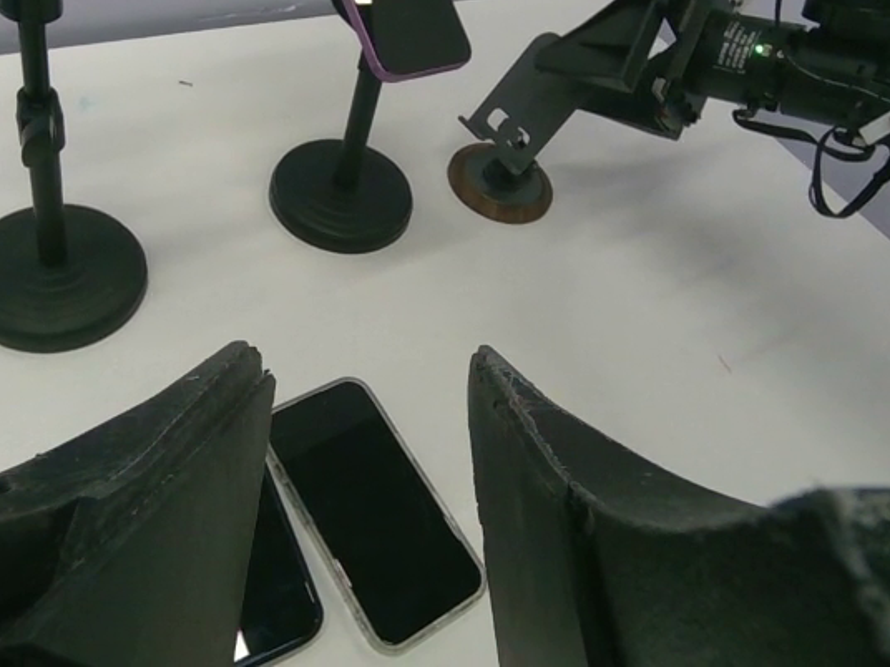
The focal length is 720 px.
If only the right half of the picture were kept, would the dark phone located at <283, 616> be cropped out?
yes

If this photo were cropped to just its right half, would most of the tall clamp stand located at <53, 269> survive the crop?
no

